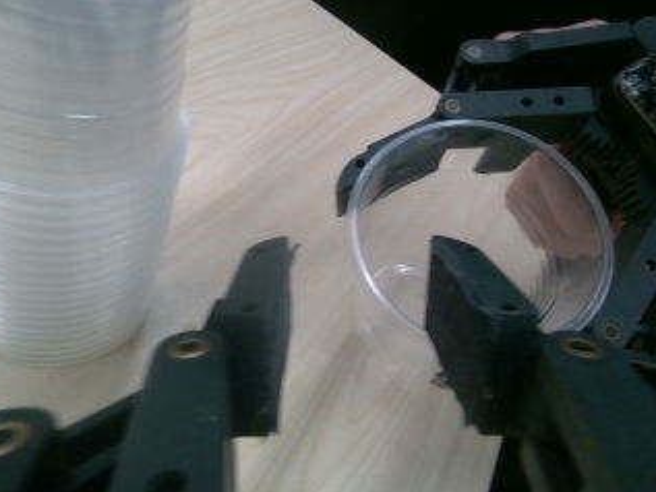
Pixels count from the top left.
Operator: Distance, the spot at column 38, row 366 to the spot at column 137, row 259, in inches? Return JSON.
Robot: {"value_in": 2.5}
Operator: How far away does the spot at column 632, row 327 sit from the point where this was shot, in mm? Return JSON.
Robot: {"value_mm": 121}
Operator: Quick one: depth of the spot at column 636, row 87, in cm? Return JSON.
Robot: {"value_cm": 13.7}
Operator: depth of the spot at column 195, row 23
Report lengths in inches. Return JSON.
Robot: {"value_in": 14.4}
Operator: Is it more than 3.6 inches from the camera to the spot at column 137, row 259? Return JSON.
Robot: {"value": true}
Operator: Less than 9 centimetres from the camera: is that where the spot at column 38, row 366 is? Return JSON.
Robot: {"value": false}
